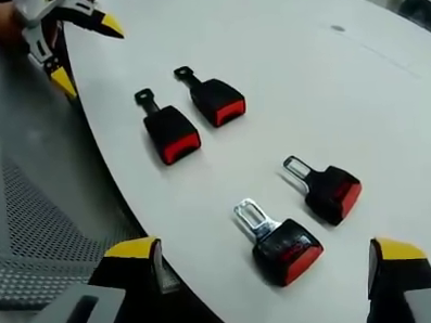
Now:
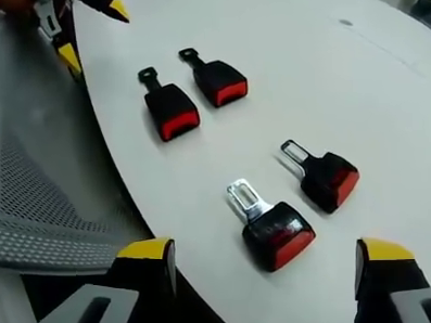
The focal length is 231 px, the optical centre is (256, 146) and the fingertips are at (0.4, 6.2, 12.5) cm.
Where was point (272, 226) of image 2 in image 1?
[281, 243]
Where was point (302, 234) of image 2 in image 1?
[310, 249]
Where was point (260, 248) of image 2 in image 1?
[270, 265]
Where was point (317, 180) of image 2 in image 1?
[321, 194]
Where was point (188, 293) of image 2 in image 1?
[196, 305]
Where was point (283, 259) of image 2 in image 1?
[294, 274]
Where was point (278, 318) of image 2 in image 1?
out of view
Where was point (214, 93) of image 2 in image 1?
[213, 113]
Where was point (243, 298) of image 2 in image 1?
[255, 311]
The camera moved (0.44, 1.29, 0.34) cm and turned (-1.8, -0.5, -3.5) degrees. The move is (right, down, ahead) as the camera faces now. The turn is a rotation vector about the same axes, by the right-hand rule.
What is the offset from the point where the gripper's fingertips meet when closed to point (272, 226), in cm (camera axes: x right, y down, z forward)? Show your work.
In image 1: (281, 243)
Lens distortion: too large to triangulate
Estimated depth ≈ 19.1 cm
Right of the camera ≈ 1.4 cm
Down from the camera ≈ 6.9 cm
Offset = (right, down, depth) − fingertips = (1.4, 6.9, 19.1) − (0.4, 6.2, 12.5) = (1.0, 0.7, 6.6) cm
Between the fingers? no
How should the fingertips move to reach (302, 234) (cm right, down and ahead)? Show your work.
In image 1: (310, 249)
Lens distortion: too large to triangulate
Estimated depth ≈ 18.8 cm
Right of the camera ≈ 4.0 cm
Down from the camera ≈ 7.7 cm
Offset = (right, down, depth) − fingertips = (4.0, 7.7, 18.8) − (0.4, 6.2, 12.5) = (3.6, 1.5, 6.3) cm
Between the fingers? no
